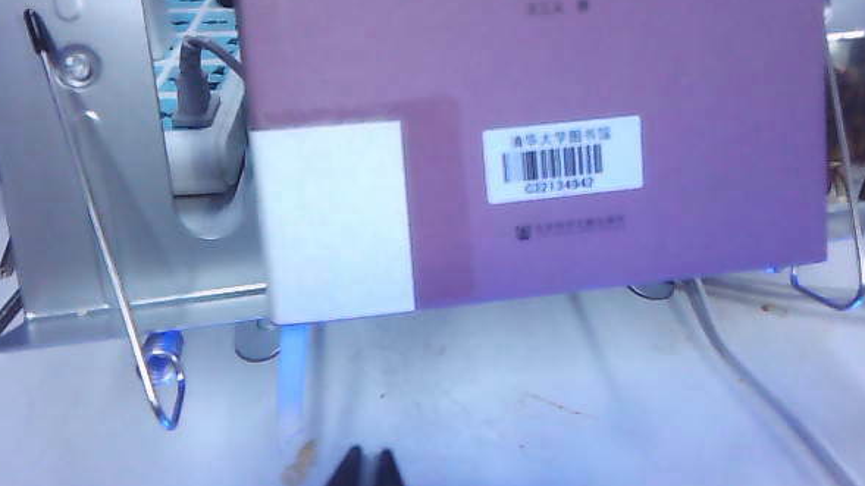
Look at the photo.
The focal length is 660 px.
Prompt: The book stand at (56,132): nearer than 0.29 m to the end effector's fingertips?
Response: Yes

